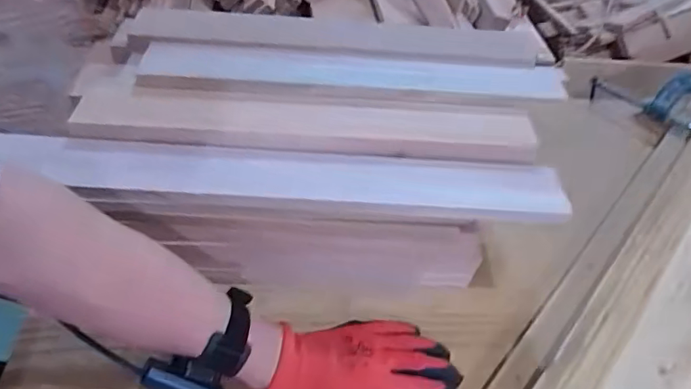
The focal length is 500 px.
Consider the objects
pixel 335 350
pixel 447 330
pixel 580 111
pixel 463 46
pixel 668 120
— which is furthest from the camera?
pixel 580 111

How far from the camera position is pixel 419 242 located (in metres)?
0.487

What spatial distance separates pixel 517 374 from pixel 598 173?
44.0 cm

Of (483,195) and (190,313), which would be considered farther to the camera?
(483,195)

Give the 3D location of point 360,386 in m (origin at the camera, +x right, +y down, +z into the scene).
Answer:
(0.013, 0.165, 0.432)

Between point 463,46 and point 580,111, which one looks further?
point 580,111

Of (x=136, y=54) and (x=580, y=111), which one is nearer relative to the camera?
(x=136, y=54)

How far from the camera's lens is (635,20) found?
1329mm

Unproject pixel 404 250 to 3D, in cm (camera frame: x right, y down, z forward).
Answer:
(5.8, 5.5, 49.7)

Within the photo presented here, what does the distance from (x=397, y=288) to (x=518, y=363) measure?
0.459 ft

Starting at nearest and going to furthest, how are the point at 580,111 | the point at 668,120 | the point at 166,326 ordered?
the point at 166,326 < the point at 668,120 < the point at 580,111

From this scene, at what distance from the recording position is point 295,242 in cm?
48.6

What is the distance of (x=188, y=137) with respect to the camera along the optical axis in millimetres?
481

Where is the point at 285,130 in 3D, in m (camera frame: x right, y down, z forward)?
(-0.058, -0.062, 0.490)

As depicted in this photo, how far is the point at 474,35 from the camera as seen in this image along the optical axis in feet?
1.972

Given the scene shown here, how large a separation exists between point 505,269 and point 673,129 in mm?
418

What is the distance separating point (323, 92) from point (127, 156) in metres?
0.199

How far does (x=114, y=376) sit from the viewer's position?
464 mm

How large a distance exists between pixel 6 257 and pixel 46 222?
0.030m

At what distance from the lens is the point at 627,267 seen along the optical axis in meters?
0.543

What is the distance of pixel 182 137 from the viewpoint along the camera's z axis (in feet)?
1.576

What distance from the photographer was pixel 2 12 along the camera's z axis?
39.83 inches

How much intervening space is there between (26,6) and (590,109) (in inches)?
43.16
